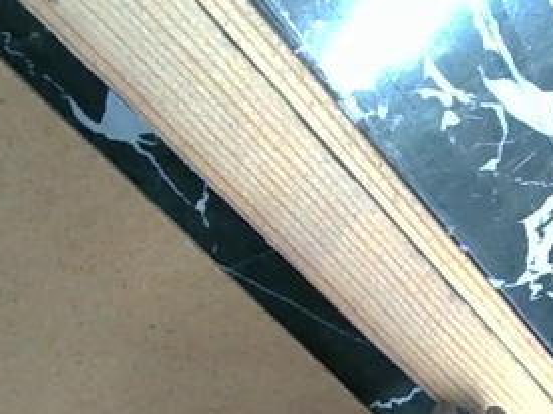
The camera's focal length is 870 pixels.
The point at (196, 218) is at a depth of 14 cm.
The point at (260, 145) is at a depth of 13 cm.
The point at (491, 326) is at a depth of 15 cm.
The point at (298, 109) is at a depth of 13 cm.
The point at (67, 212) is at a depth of 13 cm.
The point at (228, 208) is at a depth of 14 cm.
